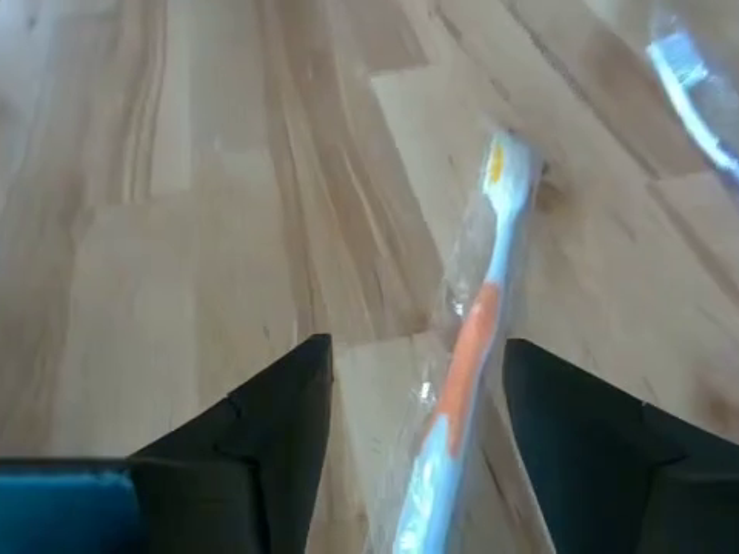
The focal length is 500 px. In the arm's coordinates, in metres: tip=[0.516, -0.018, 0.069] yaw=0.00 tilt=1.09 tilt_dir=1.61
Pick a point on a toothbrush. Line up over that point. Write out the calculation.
Toothbrush: pixel (438, 468)
Spot straight below the gripper: (422, 451)
Offset right in the image ≈ 0.004 m
Offset up in the image ≈ -0.005 m
Image right, in the arm's axes = (cos(yaw), sin(yaw)) = (cos(0.00), sin(0.00)) = (1.000, 0.000)
Image up, in the arm's axes = (-sin(yaw), cos(yaw)) = (0.000, 1.000)
Move = offset right × image right + offset up × image up = 0.004 × (1.000, 0.000) + (-0.005) × (0.000, 1.000) = (0.004, -0.005) m
Goal = tip + move = (0.516, -0.018) + (0.004, -0.005) = (0.520, -0.023) m
Length of the move = √(0.004² + (-0.005)²) = 0.006 m
Lined up before moving (within 0.02 m)? 0.006 < 0.02, so yes
